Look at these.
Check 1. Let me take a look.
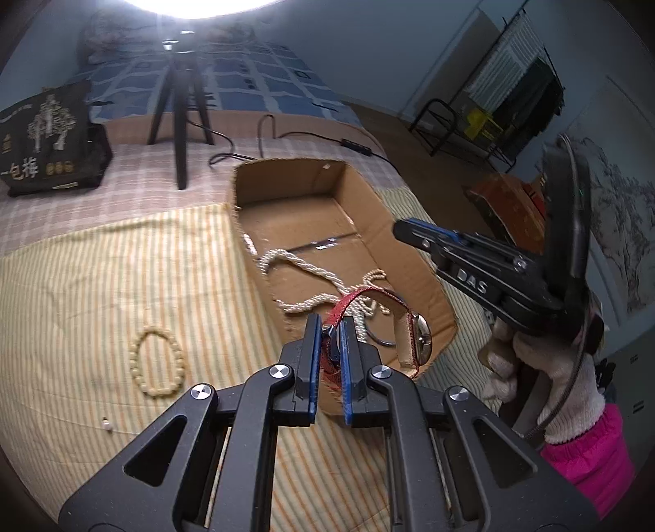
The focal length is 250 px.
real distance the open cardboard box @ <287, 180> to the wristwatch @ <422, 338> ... 24.8 centimetres
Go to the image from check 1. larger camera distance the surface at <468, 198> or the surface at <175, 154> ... The surface at <468, 198>
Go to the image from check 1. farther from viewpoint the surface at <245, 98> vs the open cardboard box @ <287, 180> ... The surface at <245, 98>
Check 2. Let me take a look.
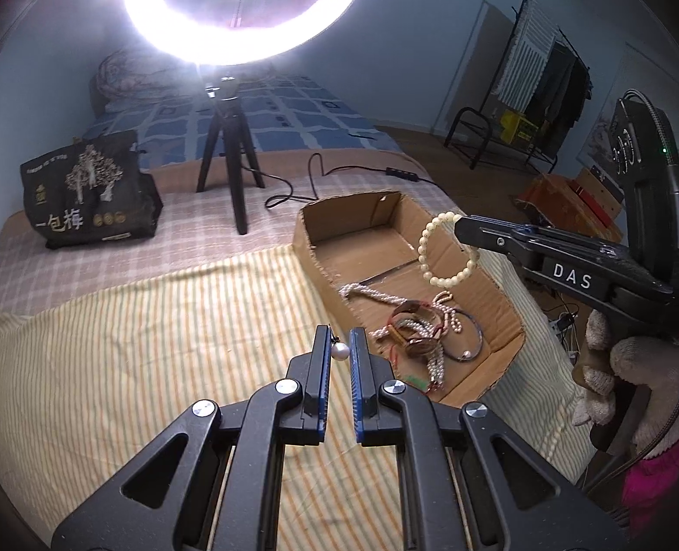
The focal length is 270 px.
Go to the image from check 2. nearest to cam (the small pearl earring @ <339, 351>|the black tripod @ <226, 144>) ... The small pearl earring
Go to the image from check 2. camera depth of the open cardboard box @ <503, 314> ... 27.7 centimetres
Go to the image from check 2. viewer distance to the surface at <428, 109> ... 171.3 centimetres
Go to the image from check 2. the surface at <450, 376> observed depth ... 26.1 centimetres
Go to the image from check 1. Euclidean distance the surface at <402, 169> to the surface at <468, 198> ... 59.9 centimetres
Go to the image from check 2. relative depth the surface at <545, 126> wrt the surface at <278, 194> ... 116.4 centimetres
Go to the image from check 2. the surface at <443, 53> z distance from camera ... 130.9 centimetres
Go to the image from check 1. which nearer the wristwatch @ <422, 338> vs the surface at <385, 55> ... The wristwatch @ <422, 338>
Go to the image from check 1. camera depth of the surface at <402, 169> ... 129.8 centimetres
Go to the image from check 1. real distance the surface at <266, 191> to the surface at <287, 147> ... 15.2 centimetres
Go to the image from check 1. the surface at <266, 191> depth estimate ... 29.7 centimetres
